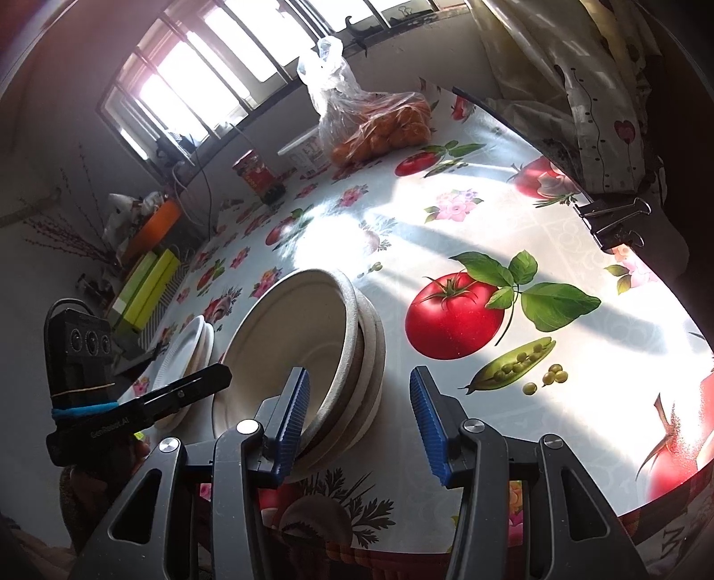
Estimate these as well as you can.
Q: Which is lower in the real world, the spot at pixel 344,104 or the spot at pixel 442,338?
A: The spot at pixel 442,338
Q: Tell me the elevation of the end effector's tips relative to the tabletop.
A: 44 millimetres
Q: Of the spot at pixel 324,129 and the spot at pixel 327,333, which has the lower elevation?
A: The spot at pixel 327,333
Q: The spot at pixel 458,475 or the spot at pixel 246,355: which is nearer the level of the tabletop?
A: The spot at pixel 246,355
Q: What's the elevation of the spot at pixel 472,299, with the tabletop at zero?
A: 0 millimetres
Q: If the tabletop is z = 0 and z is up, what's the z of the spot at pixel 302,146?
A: 72 millimetres
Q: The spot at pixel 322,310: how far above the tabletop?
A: 38 millimetres
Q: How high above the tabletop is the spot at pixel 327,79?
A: 162 millimetres
